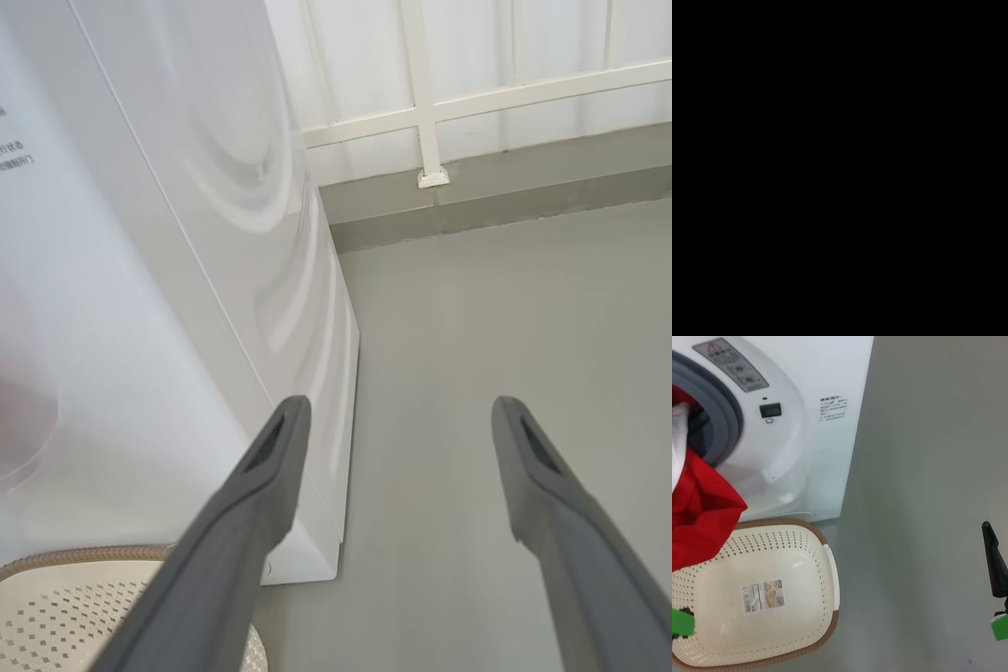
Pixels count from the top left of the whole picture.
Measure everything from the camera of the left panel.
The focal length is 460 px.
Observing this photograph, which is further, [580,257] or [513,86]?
[513,86]

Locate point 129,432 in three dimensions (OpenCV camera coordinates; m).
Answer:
(-0.147, 0.069, 0.340)

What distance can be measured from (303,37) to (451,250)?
0.602 m

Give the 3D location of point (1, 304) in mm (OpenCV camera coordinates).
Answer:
(-205, -18, 303)

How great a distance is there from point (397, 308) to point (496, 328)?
0.207m

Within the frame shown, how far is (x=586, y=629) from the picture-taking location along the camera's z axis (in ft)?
0.178

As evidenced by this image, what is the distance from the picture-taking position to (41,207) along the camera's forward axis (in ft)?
0.785

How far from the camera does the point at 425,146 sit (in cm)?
113.8

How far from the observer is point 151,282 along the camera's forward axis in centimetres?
26.5

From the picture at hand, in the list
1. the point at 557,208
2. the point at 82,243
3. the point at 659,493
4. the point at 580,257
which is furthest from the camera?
the point at 557,208

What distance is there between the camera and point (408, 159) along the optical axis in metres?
1.254

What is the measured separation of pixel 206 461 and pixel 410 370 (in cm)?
46.1

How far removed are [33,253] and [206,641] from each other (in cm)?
25.6

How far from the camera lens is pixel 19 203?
239 mm

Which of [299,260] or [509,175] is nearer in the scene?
[299,260]

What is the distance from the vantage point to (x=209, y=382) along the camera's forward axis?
1.007ft

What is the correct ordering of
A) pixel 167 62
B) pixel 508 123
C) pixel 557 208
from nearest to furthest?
1. pixel 167 62
2. pixel 557 208
3. pixel 508 123

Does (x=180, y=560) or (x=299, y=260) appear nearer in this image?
(x=180, y=560)

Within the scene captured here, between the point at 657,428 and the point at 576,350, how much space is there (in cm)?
18.0

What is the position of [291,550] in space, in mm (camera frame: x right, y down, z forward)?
(-45, 210, 440)

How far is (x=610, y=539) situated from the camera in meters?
0.063

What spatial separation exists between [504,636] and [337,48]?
3.966 feet

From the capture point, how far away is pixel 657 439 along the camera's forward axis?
529mm
